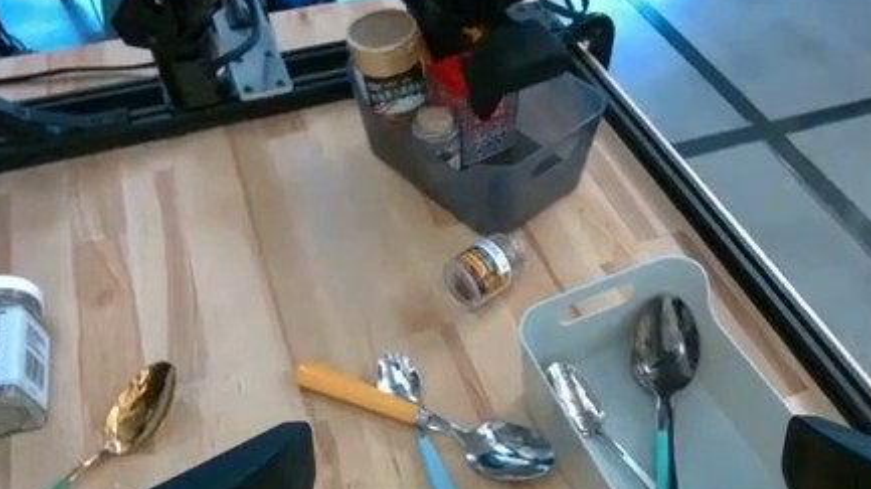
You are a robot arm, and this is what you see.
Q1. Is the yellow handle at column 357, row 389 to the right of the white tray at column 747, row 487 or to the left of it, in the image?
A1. Left

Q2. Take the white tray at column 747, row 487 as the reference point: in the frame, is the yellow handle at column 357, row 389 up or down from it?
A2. Up

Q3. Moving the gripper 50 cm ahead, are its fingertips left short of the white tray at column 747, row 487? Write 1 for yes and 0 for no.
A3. 0

